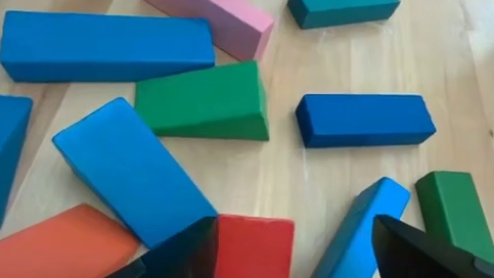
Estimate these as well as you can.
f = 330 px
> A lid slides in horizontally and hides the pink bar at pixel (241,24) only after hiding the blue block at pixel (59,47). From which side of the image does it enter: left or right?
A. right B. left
B.
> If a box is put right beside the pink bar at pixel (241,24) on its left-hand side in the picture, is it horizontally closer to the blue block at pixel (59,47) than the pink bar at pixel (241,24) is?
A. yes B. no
A.
